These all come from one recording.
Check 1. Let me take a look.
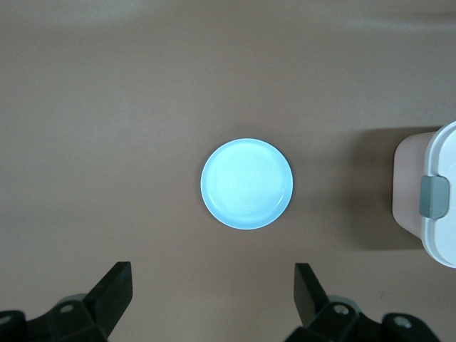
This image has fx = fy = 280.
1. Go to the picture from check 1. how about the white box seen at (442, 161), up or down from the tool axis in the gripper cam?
Up.
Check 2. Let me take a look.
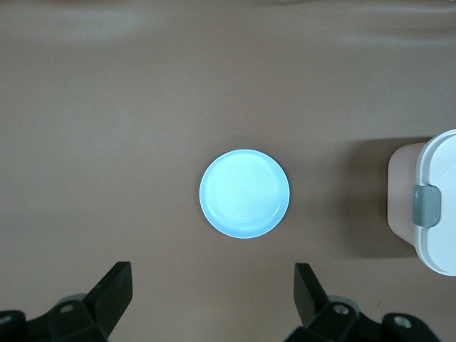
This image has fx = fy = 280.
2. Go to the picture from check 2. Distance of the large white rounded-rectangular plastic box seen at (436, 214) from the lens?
Approx. 0.428 metres.
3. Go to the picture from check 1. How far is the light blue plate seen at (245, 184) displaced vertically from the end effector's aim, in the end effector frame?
Up 0.006 metres.
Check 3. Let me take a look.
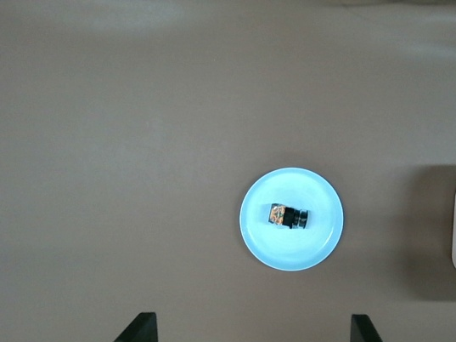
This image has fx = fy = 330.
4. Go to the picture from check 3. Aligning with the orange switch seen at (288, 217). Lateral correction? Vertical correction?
Right 0.034 metres, up 0.009 metres.
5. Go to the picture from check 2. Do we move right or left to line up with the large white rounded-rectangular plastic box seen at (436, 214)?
Right.
